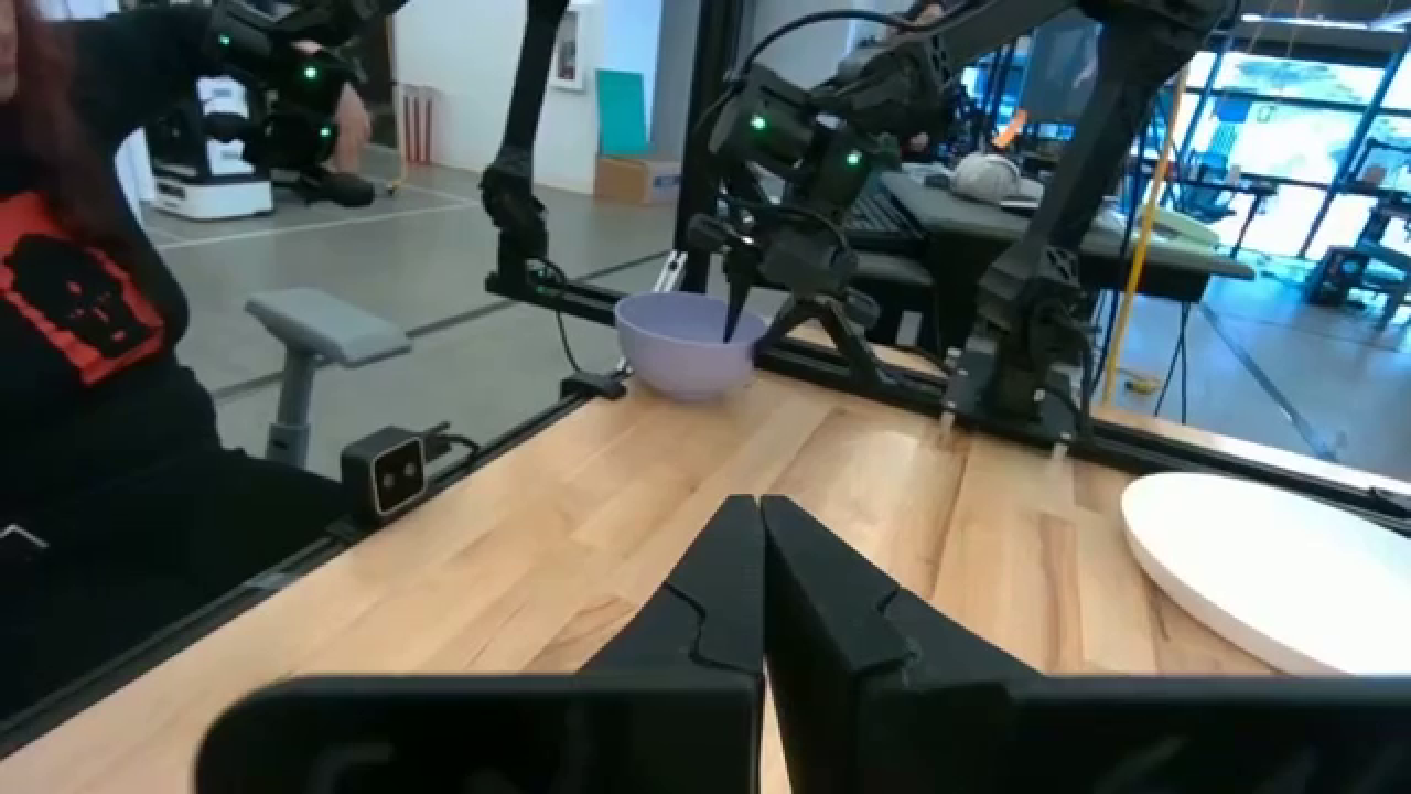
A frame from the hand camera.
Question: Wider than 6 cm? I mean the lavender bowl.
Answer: Yep

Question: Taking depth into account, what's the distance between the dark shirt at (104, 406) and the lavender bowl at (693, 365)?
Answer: 44 cm

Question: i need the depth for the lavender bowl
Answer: 65 cm

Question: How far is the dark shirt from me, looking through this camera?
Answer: 48 cm

